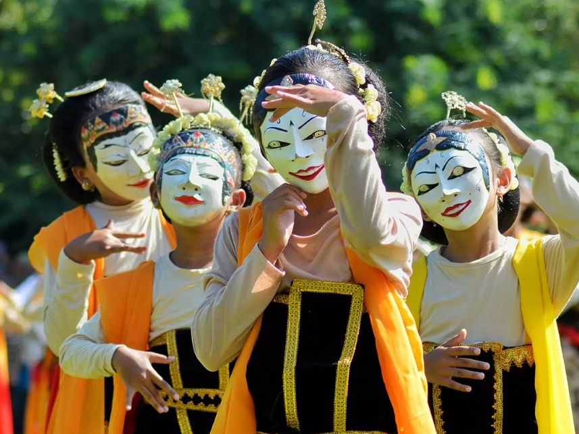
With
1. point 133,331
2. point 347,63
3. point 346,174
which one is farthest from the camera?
point 133,331

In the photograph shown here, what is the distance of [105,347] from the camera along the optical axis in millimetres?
7834

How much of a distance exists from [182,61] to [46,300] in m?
11.8

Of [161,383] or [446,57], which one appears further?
[446,57]

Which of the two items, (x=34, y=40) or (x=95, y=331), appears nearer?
(x=95, y=331)

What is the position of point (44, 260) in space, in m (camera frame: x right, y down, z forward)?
(-1.09, 0.20, 9.89)

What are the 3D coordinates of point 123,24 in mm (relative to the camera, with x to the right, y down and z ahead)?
(-1570, -1818, 20989)

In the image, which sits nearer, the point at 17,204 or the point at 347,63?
the point at 347,63

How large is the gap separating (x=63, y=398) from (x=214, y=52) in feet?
39.4

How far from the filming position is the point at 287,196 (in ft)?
20.4

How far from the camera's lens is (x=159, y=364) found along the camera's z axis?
317 inches

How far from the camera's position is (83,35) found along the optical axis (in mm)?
22146

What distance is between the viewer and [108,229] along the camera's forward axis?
29.0 ft

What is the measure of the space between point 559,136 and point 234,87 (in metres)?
3.07

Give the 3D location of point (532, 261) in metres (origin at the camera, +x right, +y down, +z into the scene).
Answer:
(0.85, 0.16, 7.76)

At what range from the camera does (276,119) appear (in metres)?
6.46

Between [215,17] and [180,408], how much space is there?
13.4 m

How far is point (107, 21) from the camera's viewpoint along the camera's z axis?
825 inches

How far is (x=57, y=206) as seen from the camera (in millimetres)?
22225

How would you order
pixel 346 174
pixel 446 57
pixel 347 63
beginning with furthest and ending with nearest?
pixel 446 57
pixel 347 63
pixel 346 174

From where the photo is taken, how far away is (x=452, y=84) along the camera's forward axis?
66.5ft

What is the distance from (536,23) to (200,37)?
23.0 feet

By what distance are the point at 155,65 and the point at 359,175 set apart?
50.9 ft
